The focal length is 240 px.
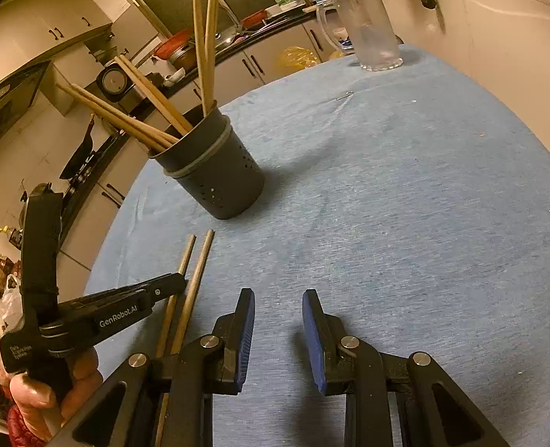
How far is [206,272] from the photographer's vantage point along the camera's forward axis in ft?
0.708

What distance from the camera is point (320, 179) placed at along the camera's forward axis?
0.217m

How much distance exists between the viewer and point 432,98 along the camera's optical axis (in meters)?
0.212

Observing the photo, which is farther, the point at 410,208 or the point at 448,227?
the point at 410,208

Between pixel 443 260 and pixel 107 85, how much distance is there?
200.6 cm

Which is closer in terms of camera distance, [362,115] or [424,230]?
[424,230]

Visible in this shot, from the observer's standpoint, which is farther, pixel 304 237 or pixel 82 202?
pixel 82 202

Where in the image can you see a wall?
[515, 23]

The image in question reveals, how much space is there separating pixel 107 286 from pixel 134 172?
3.506 feet

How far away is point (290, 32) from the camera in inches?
39.32

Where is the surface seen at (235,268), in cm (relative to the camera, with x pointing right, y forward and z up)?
(-3.5, 20.3, -3.8)

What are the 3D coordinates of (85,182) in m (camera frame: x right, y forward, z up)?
(-0.957, 0.921, 0.218)

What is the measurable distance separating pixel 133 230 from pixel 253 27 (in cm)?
172.7

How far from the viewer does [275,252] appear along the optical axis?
0.192 m

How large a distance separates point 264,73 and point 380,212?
4.509ft

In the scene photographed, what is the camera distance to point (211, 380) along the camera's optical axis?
0.063 metres

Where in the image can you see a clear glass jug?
[367, 31]

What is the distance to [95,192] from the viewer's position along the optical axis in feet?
2.991

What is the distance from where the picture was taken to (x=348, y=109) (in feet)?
0.880
